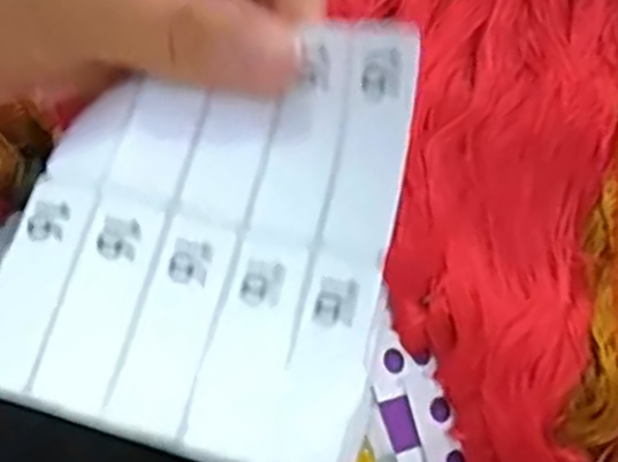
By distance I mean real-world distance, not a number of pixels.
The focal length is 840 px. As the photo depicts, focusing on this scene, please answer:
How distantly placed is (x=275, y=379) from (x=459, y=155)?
0.760 feet

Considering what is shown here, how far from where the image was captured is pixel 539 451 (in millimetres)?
371

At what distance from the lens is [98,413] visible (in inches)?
6.87

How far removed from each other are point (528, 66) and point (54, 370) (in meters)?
0.293

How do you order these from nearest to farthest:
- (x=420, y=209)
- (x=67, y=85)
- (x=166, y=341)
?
(x=166, y=341) → (x=67, y=85) → (x=420, y=209)

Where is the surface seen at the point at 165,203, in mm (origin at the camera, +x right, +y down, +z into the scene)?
(-33, -6, 193)

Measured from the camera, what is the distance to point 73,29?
0.189 m

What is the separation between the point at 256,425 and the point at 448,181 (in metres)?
0.233

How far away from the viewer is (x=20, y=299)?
181mm

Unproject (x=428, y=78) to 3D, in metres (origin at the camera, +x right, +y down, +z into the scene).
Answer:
(0.054, -0.069, 0.395)

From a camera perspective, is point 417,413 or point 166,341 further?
point 417,413

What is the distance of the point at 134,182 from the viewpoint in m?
0.194

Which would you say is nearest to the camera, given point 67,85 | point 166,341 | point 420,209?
point 166,341

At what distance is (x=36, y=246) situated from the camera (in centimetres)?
18.6

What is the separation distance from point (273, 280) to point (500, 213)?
0.219 metres

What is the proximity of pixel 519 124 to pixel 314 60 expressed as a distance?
0.212m

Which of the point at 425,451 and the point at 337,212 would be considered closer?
the point at 337,212

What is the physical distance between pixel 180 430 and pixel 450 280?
0.751ft

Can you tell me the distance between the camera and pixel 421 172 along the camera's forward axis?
0.392 m

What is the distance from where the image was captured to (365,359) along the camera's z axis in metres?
0.188

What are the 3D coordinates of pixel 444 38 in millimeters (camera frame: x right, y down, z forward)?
(62, -89, 403)

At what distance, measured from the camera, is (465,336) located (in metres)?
0.382

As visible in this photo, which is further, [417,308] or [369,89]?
[417,308]
